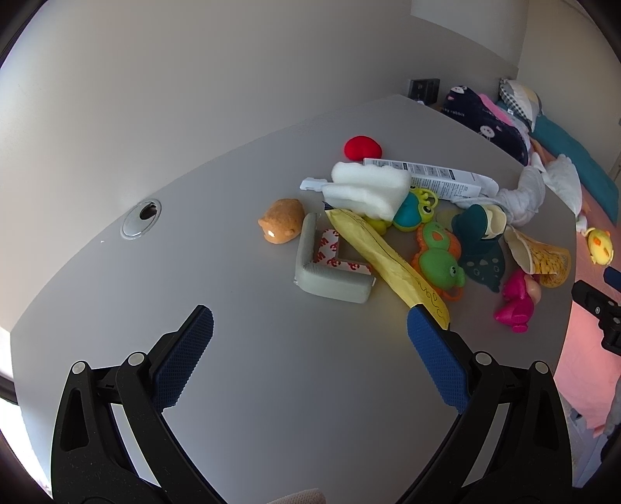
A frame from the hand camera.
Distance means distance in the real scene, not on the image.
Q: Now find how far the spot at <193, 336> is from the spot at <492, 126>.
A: approximately 29.5 inches
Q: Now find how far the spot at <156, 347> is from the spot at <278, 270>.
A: approximately 5.4 inches
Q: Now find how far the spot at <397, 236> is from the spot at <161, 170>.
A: approximately 11.7 inches
